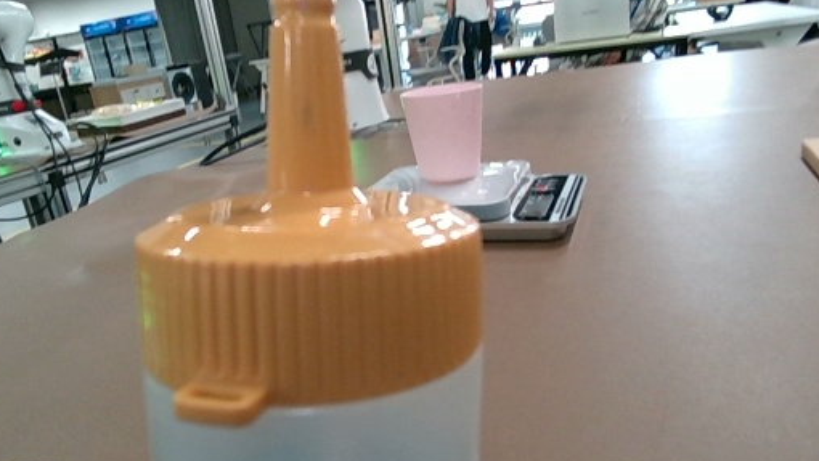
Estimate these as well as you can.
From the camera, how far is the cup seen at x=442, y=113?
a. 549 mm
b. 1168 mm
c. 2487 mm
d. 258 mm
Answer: a
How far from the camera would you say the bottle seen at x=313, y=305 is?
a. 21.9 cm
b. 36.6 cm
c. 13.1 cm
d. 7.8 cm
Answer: d
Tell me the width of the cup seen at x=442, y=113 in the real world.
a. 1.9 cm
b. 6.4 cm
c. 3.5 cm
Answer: b
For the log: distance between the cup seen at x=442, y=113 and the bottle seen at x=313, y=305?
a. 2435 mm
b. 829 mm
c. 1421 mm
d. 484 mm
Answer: d
